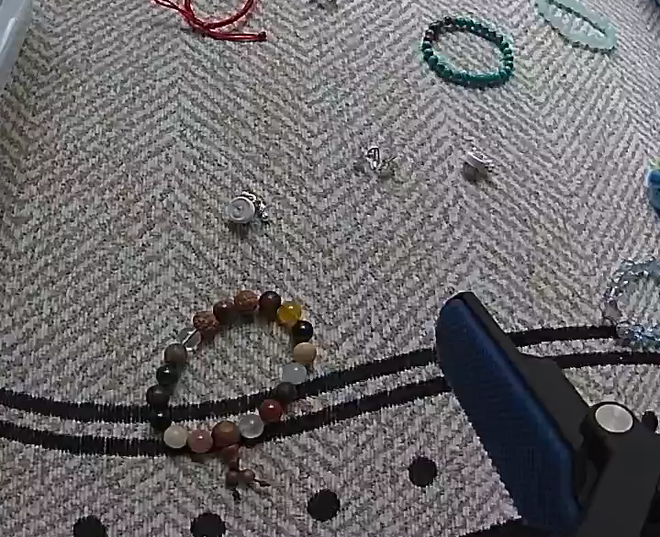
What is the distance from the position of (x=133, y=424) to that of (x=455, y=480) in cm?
14.7

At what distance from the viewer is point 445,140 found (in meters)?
0.31

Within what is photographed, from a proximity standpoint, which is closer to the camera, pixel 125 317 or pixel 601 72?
pixel 125 317

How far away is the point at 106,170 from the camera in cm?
26.6

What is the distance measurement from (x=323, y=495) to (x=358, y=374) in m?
0.06

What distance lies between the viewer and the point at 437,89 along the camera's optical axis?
32.5 cm

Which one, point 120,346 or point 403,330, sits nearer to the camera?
point 120,346

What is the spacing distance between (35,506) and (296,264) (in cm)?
16.5

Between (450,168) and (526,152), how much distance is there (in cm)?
5.5

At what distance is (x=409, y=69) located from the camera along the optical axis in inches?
12.81

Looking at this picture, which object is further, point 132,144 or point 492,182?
point 492,182

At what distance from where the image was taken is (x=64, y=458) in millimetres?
218

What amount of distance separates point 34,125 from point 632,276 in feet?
1.16

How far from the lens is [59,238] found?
9.80 inches

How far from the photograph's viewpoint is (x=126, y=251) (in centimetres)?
25.5

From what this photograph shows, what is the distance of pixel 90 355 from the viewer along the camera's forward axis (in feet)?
0.77

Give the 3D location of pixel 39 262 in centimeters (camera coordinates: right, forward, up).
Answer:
(-13.5, 24.3, -0.2)

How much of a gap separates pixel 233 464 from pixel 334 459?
0.04m

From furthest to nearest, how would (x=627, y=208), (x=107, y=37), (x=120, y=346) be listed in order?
(x=627, y=208) → (x=107, y=37) → (x=120, y=346)

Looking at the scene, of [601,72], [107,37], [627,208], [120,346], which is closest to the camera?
[120,346]

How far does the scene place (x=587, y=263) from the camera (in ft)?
1.00

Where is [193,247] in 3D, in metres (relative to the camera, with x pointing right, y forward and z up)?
(-0.064, 0.262, 0.009)

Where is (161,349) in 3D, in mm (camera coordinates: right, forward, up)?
(-73, 244, -38)
